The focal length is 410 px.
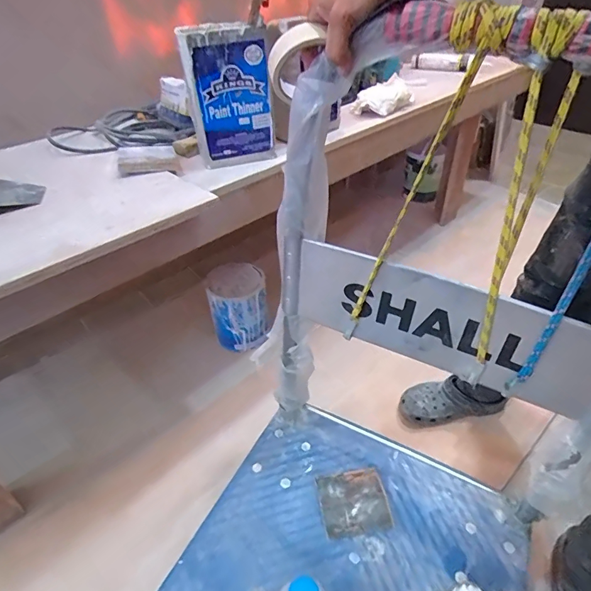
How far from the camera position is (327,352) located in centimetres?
113.6

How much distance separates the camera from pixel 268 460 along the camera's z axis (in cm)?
76.6

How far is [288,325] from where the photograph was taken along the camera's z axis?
65.9cm

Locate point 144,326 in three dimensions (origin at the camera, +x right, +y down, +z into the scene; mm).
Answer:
(-513, 106, 1409)

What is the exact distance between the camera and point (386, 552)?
65.3 cm

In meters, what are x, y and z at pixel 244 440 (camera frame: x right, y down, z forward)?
(-0.118, 0.337, 0.961)

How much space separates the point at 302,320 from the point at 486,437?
1.948 feet

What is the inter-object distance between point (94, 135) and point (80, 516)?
900 mm

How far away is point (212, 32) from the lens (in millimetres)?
771

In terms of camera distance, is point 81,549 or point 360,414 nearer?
point 81,549

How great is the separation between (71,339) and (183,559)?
89.6 centimetres

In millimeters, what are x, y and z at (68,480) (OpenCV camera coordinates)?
(-504, 411, 917)

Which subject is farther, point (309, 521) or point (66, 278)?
point (309, 521)

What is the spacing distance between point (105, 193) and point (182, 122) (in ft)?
1.27

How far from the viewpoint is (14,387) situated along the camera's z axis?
1.19 meters

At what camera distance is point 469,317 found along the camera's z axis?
51.1 centimetres

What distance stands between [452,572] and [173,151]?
3.121ft

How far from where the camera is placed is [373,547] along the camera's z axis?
659 mm

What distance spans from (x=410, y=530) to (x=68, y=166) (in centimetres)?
98.3

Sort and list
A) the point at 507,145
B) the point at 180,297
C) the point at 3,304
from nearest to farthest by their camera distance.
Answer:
1. the point at 3,304
2. the point at 180,297
3. the point at 507,145

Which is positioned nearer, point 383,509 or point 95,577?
point 383,509

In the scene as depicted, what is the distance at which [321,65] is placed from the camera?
17.95 inches

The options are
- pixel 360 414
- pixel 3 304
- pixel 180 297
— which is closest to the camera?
pixel 3 304
